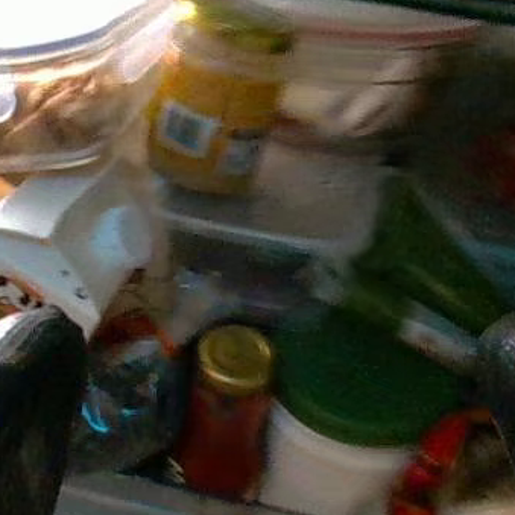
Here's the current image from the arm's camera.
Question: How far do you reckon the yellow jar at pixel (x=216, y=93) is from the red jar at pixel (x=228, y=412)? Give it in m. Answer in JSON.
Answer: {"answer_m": 0.155}

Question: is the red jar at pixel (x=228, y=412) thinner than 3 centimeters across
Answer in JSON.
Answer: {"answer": false}

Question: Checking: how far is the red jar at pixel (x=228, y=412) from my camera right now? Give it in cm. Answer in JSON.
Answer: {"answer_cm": 30.2}

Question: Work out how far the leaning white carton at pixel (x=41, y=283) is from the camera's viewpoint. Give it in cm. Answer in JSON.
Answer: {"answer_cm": 26.2}

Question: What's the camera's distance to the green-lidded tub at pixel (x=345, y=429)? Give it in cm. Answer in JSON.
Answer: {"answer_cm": 29.6}

